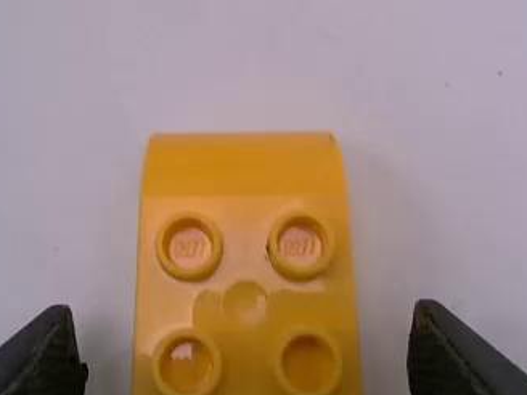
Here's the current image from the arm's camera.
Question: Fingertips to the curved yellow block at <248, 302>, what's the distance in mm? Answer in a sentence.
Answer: The distance from the fingertips to the curved yellow block at <248, 302> is 13 mm.

